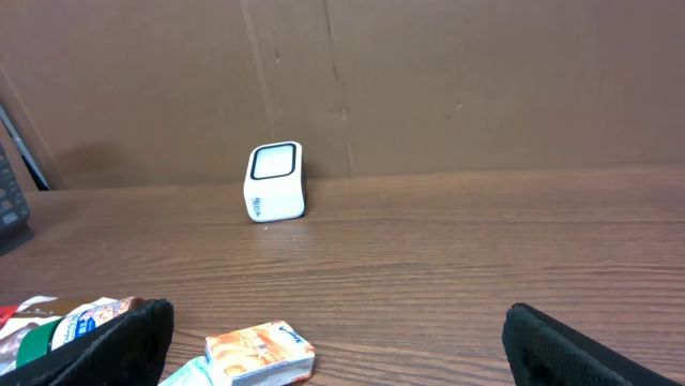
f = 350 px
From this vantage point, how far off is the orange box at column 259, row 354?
around 27 centimeters
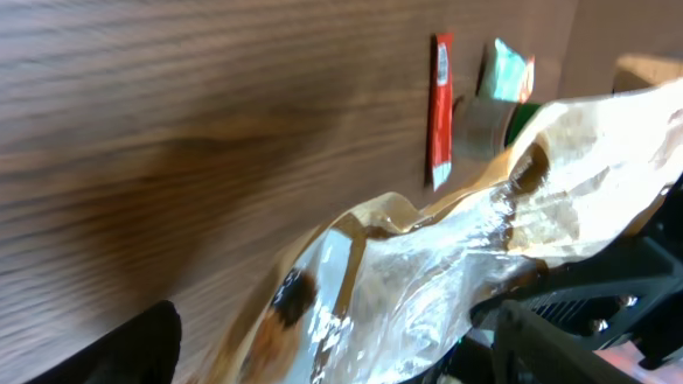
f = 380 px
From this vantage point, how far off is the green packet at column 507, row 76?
around 45 centimeters
